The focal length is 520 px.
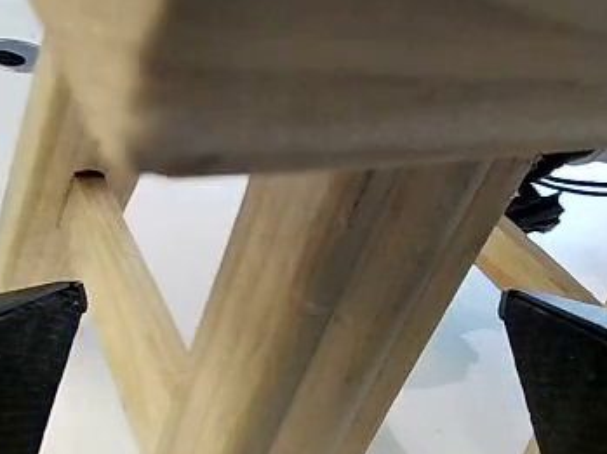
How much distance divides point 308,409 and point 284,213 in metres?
0.03

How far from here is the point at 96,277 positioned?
16.5cm

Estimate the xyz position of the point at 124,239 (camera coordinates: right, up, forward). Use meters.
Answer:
(-0.059, -0.004, 0.173)

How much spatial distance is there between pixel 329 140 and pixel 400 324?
0.04m

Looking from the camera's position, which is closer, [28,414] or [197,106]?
[197,106]

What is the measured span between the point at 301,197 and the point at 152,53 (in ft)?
0.11

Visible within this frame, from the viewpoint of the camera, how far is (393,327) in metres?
0.08

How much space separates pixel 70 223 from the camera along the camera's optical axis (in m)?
0.19

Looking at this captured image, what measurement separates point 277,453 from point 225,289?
0.091ft

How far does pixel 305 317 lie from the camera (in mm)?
71

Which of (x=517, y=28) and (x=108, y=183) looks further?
(x=108, y=183)

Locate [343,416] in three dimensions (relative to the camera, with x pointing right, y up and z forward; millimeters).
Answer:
(7, -31, 84)

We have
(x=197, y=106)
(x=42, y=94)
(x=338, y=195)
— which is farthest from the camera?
(x=42, y=94)

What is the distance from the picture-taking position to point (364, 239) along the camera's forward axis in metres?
0.07

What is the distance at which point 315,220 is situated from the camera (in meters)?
0.07

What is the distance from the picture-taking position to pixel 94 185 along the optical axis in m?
0.19

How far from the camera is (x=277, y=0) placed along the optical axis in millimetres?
36

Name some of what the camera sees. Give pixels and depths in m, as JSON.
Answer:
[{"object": "leg", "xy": [306, 374], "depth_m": 0.076}]
